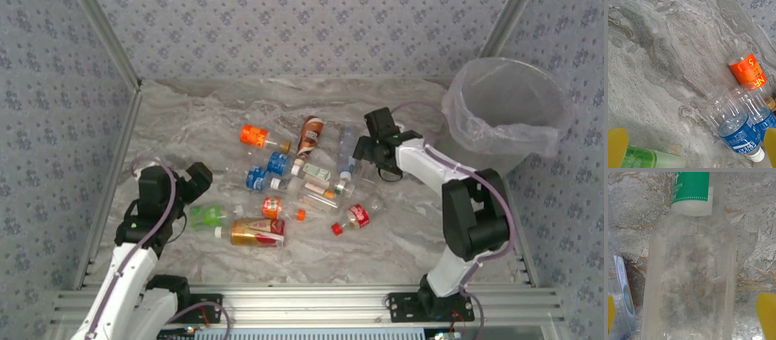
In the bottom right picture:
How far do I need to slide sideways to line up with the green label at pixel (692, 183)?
right by 0.5cm
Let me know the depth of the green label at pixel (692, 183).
around 11.1cm
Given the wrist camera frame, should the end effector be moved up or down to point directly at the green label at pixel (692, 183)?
up
